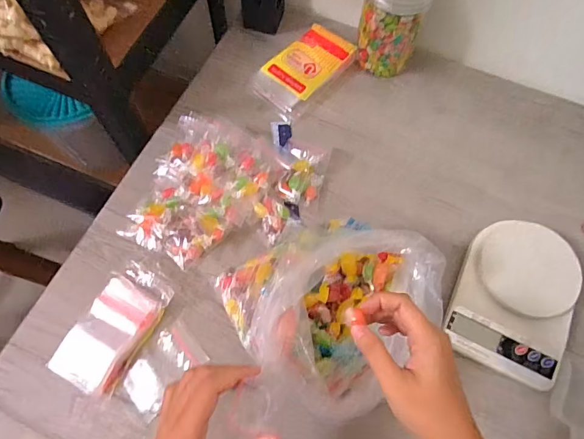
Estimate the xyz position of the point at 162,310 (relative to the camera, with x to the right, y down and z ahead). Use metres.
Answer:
(-0.150, 0.105, 0.473)

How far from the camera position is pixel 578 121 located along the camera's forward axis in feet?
1.99

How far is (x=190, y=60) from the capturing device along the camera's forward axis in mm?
681

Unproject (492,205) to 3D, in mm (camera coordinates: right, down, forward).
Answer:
(268, -19, 548)

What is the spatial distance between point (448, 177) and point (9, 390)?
59.9cm

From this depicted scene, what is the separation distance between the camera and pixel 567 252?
47.9 centimetres

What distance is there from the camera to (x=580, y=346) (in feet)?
1.63

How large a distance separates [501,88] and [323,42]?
0.913 feet

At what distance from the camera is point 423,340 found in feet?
0.96

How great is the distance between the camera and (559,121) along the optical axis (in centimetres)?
60.9

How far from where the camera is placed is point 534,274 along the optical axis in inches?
18.91

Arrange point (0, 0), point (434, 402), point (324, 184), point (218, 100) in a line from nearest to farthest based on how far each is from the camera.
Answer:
point (434, 402) < point (0, 0) < point (324, 184) < point (218, 100)

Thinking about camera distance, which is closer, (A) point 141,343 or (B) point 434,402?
(B) point 434,402

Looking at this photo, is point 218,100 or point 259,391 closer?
point 259,391

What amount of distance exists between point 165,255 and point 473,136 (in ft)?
1.50

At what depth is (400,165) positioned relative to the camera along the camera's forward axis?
0.58 metres

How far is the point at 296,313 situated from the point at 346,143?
0.999 ft

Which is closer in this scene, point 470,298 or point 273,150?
point 470,298

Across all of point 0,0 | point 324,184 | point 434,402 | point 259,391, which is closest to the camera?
point 434,402

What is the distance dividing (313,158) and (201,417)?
13.82 inches

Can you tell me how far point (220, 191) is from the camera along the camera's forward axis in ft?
1.68

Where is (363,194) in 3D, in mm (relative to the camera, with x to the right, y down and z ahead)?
(97, -34, 560)

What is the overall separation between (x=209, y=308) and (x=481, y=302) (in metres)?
0.32
